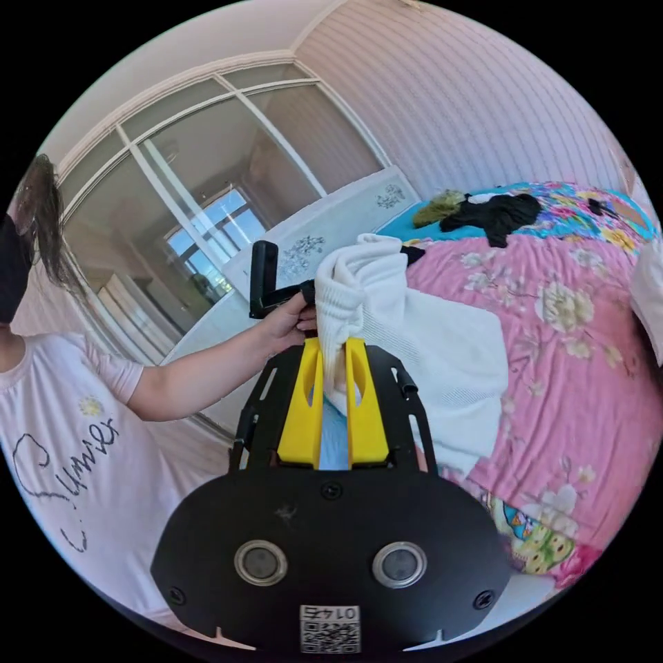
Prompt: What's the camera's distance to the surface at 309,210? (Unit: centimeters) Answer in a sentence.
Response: In this image, the depth of the surface at 309,210 is roughly 113.9 cm.

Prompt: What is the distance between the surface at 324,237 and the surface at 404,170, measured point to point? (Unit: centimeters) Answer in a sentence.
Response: The distance of the surface at 324,237 from the surface at 404,170 is about 114.3 cm.

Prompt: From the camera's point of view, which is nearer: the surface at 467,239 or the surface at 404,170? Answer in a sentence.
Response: Of the two, the surface at 467,239 and the surface at 404,170, the one nearest the camera is the surface at 467,239.

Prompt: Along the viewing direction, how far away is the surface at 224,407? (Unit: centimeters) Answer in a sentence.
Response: The distance from the camera to the surface at 224,407 is 128.6 cm.

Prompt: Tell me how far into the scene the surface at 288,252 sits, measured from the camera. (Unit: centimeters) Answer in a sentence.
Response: The surface at 288,252 is at a depth of 113.6 cm.

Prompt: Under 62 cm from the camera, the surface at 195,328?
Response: no

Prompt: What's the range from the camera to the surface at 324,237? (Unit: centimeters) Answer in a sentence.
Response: From where the picture was taken, the surface at 324,237 is about 120.7 cm away.

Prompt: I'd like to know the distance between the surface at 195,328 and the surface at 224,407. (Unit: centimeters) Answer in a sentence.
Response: distance from the surface at 195,328 to the surface at 224,407 is roughly 62.1 cm

